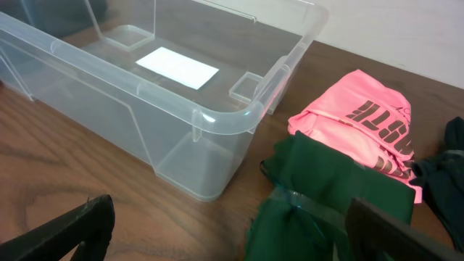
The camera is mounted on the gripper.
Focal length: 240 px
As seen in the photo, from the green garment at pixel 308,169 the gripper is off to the left.
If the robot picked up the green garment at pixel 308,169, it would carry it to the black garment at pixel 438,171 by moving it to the right in the frame.
